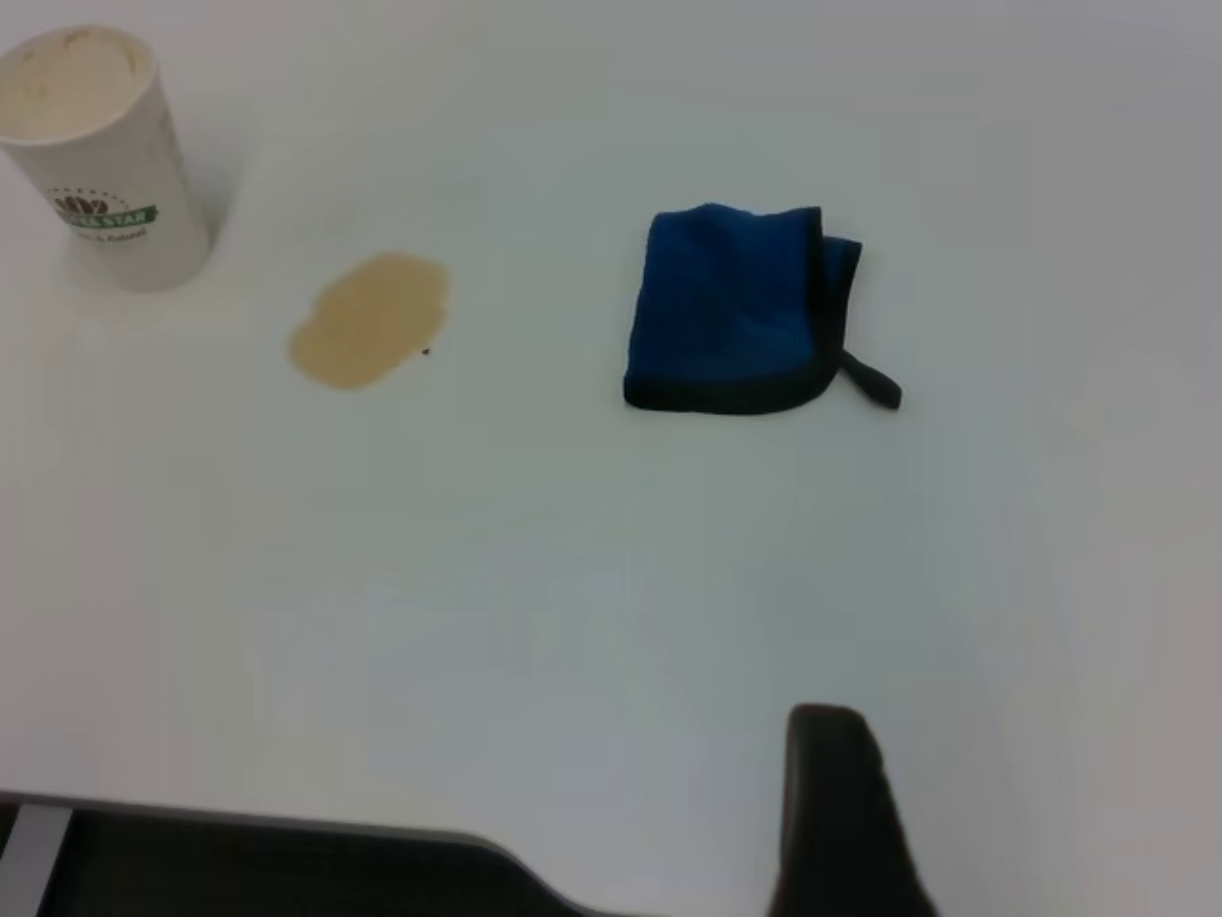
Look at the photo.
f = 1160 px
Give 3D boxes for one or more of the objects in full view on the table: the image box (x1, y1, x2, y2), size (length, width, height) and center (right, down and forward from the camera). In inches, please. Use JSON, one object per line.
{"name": "blue cloth", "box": [624, 204, 861, 415], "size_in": [4.7, 4.2, 0.7], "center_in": [2.7, -3.0, 23.5]}

